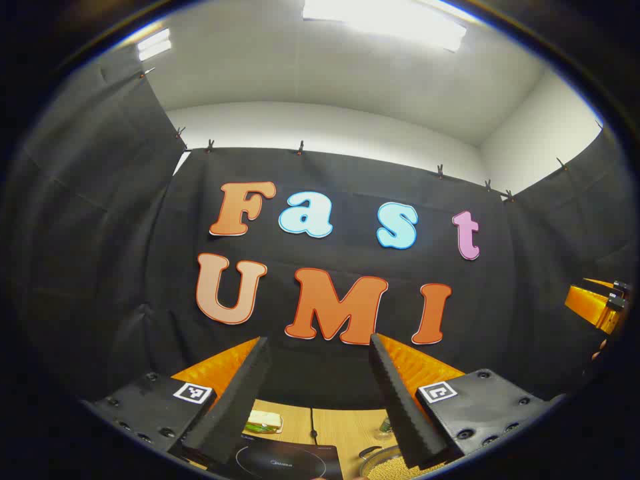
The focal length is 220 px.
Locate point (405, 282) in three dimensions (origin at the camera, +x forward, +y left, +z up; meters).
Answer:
(0.776, -0.334, -0.188)

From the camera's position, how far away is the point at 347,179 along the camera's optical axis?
1.01 meters

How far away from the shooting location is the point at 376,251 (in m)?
0.83

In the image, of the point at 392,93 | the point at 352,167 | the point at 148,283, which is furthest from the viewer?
the point at 392,93

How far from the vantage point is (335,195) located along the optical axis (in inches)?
37.82

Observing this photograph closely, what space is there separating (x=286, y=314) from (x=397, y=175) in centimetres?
93.0

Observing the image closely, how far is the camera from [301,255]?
32.31 inches

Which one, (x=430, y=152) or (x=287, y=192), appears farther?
(x=430, y=152)

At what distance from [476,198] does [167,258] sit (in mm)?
1590

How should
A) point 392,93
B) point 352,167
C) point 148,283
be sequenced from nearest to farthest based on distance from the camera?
point 148,283, point 352,167, point 392,93

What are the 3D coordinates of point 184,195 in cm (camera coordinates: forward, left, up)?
(90.3, 68.6, 25.8)

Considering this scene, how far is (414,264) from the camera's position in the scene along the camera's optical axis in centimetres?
80.2

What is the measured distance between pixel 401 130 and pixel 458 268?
7.140 ft

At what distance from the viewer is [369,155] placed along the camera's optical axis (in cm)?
206.2

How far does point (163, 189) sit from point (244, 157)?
0.51 metres

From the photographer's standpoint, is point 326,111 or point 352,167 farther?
point 326,111

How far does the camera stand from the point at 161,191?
0.90m

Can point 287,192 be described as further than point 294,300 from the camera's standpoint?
Yes

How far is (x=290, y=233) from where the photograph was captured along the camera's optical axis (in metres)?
0.86

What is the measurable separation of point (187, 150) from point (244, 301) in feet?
3.78

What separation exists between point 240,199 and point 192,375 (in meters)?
0.96

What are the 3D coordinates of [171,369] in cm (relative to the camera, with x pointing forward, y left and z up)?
(62.9, 69.6, -69.0)

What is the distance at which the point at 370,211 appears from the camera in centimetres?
91.3
